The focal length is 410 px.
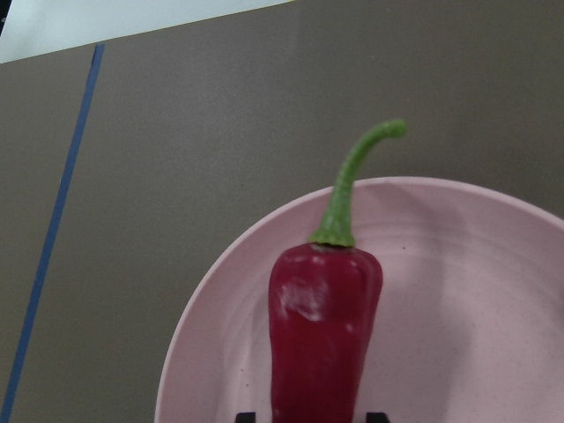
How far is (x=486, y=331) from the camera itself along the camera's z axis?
0.521 feet

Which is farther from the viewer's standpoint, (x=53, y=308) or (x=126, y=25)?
(x=126, y=25)

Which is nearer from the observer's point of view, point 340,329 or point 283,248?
point 340,329

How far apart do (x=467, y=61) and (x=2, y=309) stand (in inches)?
13.65

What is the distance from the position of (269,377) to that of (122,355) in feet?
0.34

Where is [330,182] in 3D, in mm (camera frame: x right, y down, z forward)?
(25, -16, 211)

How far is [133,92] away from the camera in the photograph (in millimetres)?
295

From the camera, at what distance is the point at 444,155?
18.8cm

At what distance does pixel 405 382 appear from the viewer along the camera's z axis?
0.17 meters

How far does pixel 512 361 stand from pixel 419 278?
4.5cm

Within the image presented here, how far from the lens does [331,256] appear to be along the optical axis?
6.05 inches

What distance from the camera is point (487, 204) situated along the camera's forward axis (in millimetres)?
149

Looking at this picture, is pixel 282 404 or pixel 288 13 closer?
pixel 282 404

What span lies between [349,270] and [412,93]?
0.10 meters

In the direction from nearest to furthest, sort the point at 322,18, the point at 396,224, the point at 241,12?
the point at 396,224, the point at 322,18, the point at 241,12

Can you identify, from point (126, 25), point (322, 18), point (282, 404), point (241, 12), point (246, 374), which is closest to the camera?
point (282, 404)

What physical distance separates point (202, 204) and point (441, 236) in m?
0.14

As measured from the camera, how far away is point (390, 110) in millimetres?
206

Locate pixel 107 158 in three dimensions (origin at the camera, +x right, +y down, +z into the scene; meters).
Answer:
(-0.124, -0.039, 0.291)

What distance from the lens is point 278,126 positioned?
233 millimetres

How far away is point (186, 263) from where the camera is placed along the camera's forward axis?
238 mm

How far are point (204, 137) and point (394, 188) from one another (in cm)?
13.6

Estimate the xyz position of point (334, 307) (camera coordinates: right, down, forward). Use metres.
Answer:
(0.019, 0.034, 0.149)
